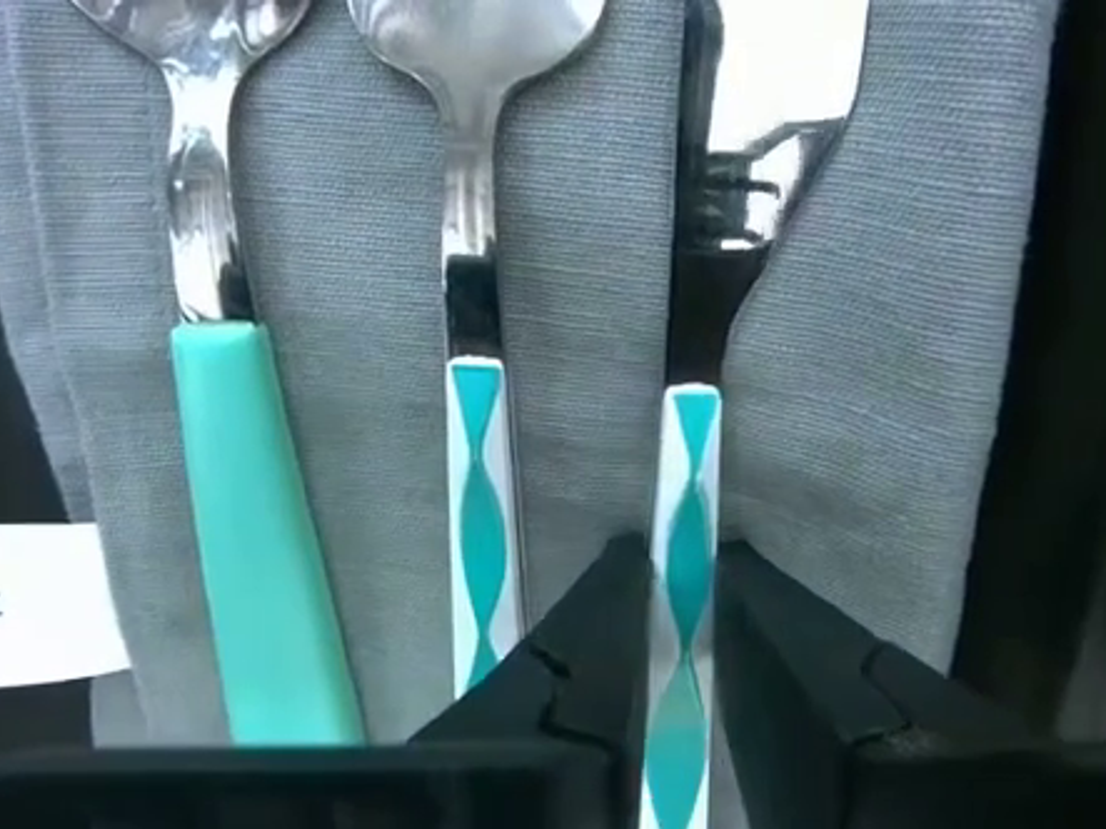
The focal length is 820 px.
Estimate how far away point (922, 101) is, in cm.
8.2
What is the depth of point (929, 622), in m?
0.103
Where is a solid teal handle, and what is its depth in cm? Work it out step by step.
Pixel: (255, 510)
Edges: (200, 549), (313, 525)
Size in the image = √((313 − 200)² + (549 − 525)²) = 116 px
True size ≈ 1.5 cm
Distance = focal length × true size / size in the image = 820 × 1.5 / 116 = 10.6 cm
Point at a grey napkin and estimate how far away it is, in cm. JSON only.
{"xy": [900, 375], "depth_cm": 9.2}
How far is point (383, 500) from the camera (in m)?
0.114
